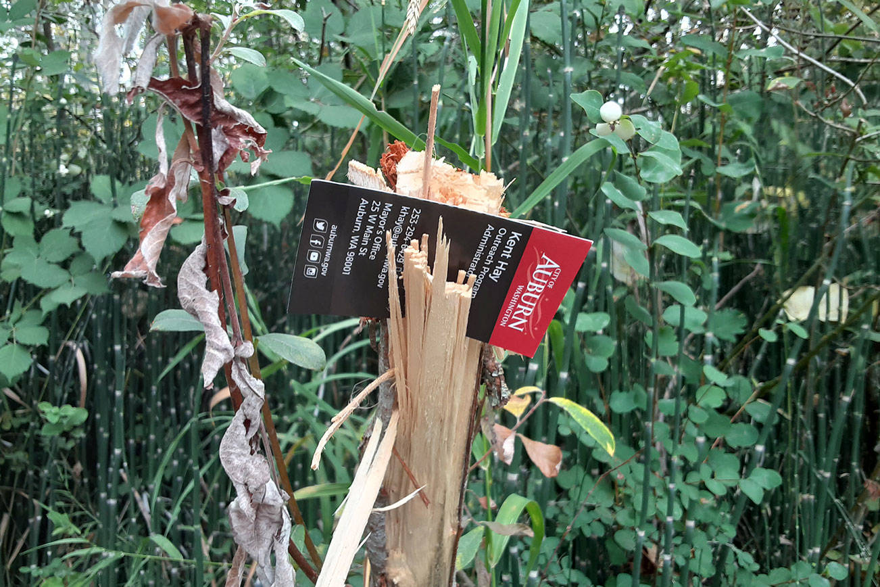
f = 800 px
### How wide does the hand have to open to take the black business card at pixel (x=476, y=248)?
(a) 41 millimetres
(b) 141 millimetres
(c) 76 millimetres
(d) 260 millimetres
a

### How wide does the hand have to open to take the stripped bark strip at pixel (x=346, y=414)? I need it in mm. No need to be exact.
3 millimetres

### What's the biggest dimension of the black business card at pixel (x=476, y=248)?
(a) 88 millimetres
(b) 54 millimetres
a

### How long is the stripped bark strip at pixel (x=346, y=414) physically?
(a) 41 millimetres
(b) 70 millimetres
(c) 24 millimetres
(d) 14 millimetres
a

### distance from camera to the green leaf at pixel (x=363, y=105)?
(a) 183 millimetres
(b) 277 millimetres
b

